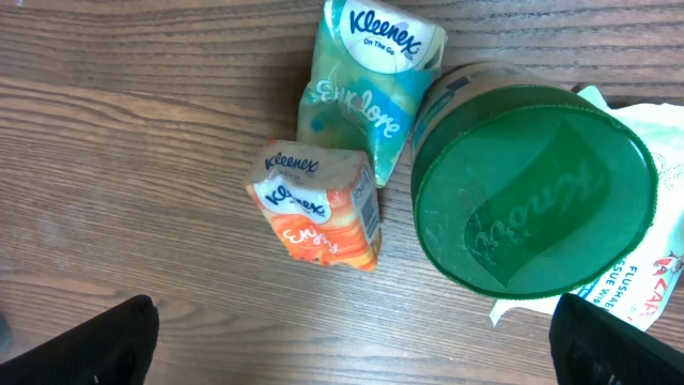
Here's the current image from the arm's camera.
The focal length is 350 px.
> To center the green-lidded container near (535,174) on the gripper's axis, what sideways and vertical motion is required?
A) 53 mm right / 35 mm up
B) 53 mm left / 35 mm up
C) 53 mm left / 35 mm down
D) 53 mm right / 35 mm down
A
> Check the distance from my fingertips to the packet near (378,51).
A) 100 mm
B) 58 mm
A
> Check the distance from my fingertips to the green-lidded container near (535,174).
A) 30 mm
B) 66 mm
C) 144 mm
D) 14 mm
B
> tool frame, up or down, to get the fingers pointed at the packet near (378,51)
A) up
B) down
A
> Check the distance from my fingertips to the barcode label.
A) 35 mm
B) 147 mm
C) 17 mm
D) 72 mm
D
